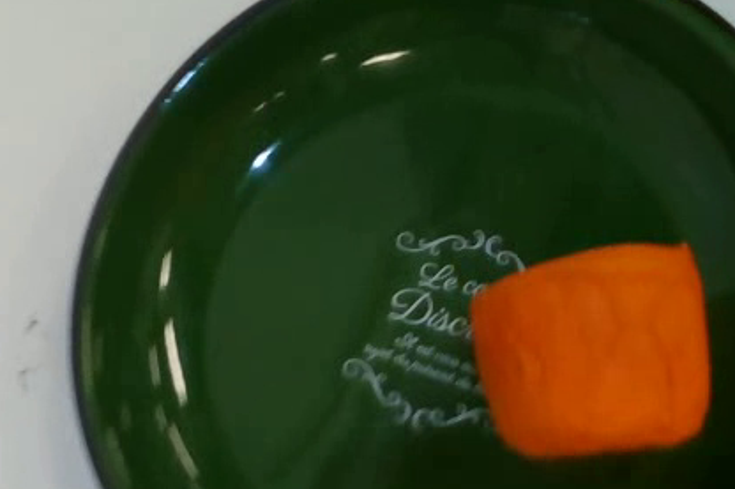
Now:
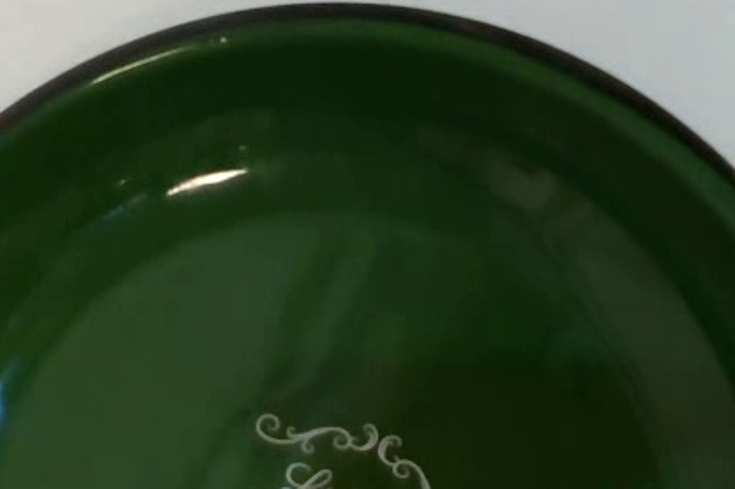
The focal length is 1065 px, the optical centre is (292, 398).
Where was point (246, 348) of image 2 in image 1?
[385, 189]
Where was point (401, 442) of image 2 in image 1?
[502, 239]
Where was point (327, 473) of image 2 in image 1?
[450, 267]
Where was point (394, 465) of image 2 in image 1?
[498, 255]
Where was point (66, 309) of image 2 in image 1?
[253, 176]
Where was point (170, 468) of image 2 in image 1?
[337, 278]
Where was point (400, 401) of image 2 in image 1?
[499, 211]
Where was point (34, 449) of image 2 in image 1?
[238, 276]
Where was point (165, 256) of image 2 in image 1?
[321, 131]
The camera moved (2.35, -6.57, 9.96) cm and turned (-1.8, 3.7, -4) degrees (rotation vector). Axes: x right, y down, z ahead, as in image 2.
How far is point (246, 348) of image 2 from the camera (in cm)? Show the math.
Match in image 1: (385, 189)
Lens distortion: small
Corrected for the turn = (385, 189) rotated by (1.8, -3.7, 4) degrees = (332, 160)
Parallax in y = 160 - 348 = -188 px
Pixels from centre = 160 - 398 = -238 px
Depth = (focal length · move down - pixels from centre · move ahead) / parallax = (1065 · (-6.57) - (-238) · 9.96) / (-188) = (-6997.05 - (-2370.48)) / (-188) = -4626.57 / (-188) = 24.6 cm
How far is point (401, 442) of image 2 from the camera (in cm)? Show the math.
Match in image 1: (502, 239)
Lens distortion: small
Corrected for the turn = (502, 239) rotated by (1.8, -3.7, 4) degrees = (444, 219)
Parallax in y = 219 - 442 = -223 px
Pixels from centre = 219 - 398 = -179 px
Depth = (focal length · move down - pixels from centre · move ahead) / parallax = (1065 · (-6.57) - (-179) · 9.96) / (-223) = (-6997.05 - (-1782.84)) / (-223) = -5214.21 / (-223) = 23.4 cm
